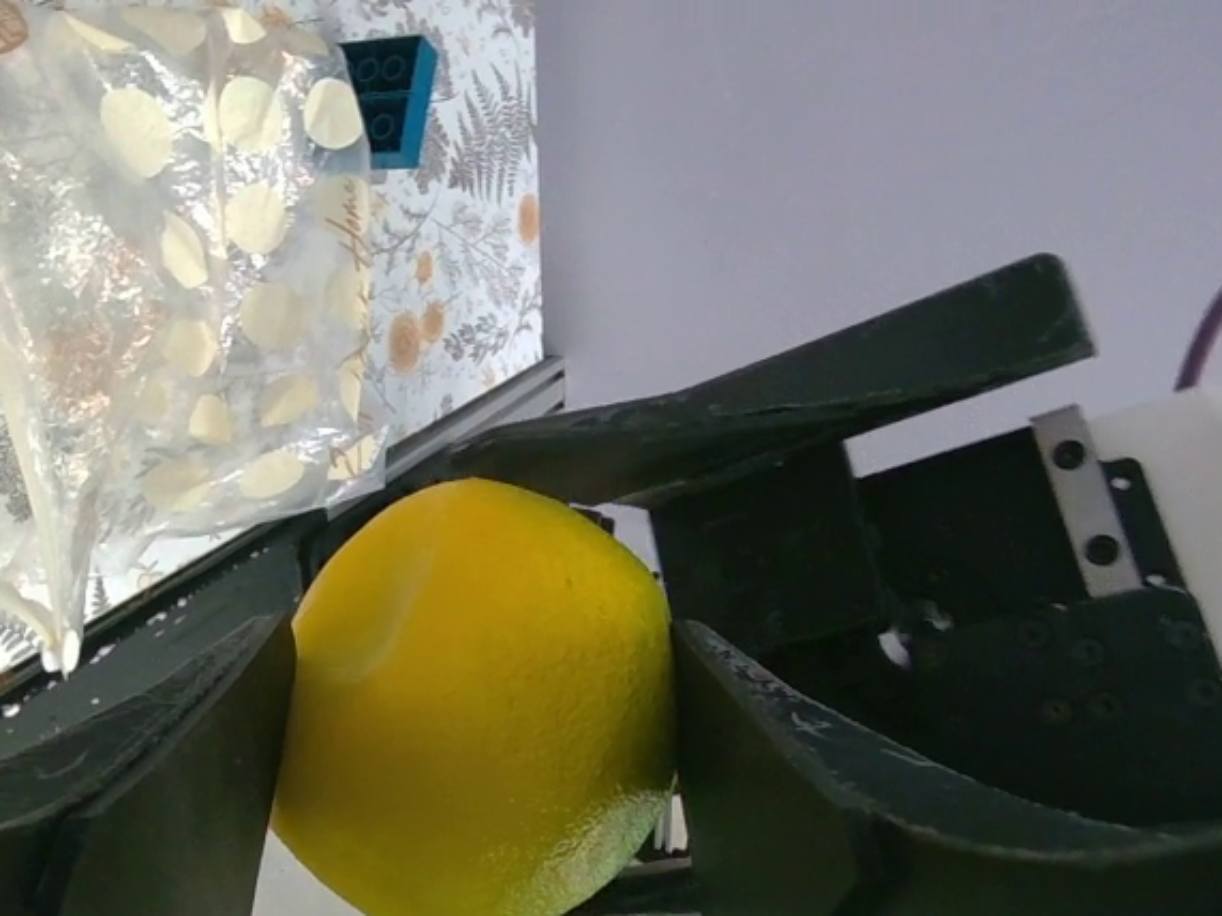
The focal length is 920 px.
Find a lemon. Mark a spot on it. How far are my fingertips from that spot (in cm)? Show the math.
Where the fingertips would meet: pixel (474, 639), depth ≈ 14.9 cm
Lemon: pixel (474, 786), depth ≈ 12.0 cm
Forward = object depth − fingertip depth = 12.0 − 14.9 = -2.9 cm
Right of the fingertips ≈ 0.0 cm
Down from the fingertips ≈ 1.6 cm
Distance = √(forward² + right² + down²) = √((-2.9)² + 0.0² + 1.6²) = 3.3 cm
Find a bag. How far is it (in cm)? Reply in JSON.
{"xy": [52, 193], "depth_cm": 28.0}
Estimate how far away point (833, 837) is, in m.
0.076
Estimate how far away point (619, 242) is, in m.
0.811
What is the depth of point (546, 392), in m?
0.837
